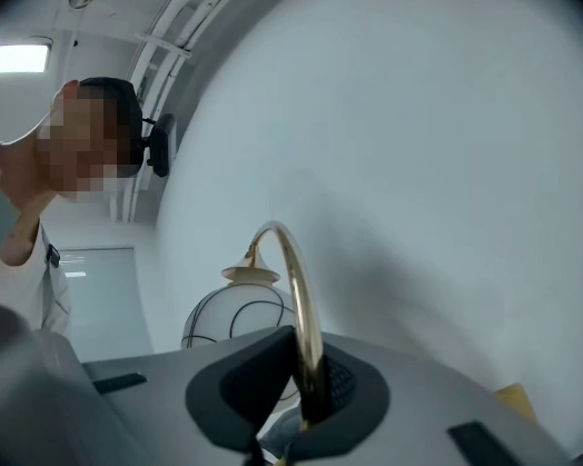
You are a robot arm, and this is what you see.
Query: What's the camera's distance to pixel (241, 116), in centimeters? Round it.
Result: I'd estimate 65 centimeters.
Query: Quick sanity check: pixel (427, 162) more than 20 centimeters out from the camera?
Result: yes
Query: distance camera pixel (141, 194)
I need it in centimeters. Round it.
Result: Pixel (141, 194) sits about 191 centimeters away.
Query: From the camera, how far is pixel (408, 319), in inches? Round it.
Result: Approximately 11 inches.
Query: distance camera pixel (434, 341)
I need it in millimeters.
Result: Pixel (434, 341) sits about 240 millimeters away.
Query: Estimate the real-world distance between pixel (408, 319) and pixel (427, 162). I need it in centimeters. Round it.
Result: Roughly 32 centimeters in a straight line.
